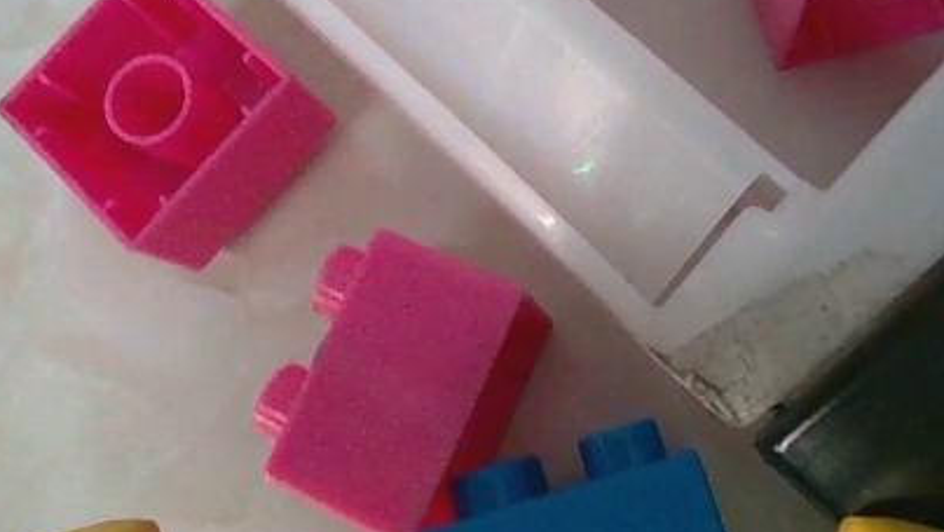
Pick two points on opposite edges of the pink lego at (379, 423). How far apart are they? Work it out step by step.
Real size ≈ 3.1 cm
Edges: (335, 514), (459, 261)
Size in pixels = √((459 − 335)² + (514 − 261)²) = 282 px
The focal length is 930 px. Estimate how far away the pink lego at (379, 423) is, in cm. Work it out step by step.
Depth = focal length × real size ÷ size in pixels = 930 × 3.1 ÷ 282 = 10.2 cm
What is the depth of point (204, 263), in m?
0.138
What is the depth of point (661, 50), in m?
0.138
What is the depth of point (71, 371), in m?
0.144
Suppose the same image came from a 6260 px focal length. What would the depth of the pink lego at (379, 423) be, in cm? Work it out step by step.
Depth = focal length × real size ÷ size in pixels = 6260 × 3.1 ÷ 282 = 68.8 cm
